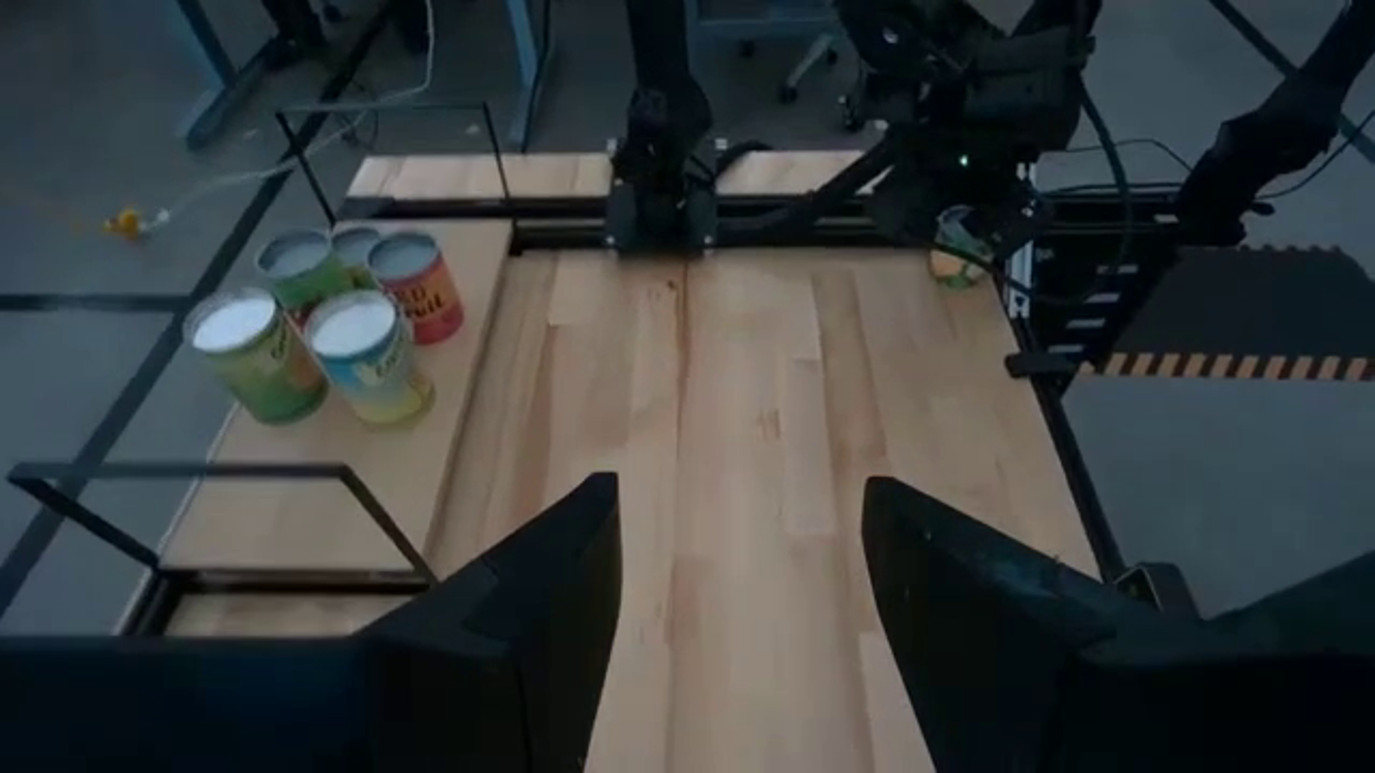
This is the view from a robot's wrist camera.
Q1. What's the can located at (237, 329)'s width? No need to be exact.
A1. 0.07 meters

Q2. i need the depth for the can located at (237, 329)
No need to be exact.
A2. 0.53 meters

